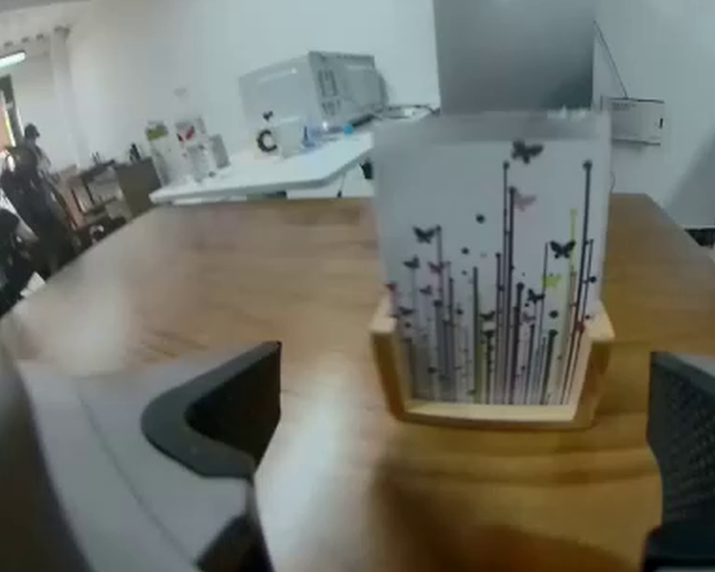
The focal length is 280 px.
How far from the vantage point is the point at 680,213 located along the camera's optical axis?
2.798 ft

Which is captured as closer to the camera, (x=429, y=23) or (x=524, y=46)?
(x=524, y=46)

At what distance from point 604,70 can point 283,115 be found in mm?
1325

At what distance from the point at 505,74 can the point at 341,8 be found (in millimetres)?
1098

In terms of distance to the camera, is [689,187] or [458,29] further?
[689,187]

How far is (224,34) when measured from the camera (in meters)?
1.47

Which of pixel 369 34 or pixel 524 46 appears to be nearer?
pixel 524 46

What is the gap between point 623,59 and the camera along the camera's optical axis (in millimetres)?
589

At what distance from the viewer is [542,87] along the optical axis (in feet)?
2.00

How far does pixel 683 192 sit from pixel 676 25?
88.1 cm

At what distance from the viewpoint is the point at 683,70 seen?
1.488ft

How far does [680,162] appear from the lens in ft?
2.33

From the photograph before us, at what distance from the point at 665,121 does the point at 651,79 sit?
219mm

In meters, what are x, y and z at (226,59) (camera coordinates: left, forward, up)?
(0.999, 1.576, 1.425)

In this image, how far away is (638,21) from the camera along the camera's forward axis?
1.469ft

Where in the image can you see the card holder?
(492, 290)

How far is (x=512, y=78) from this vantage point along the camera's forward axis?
2.052ft

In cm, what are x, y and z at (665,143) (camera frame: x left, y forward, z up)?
(-141.7, 70.4, 61.8)
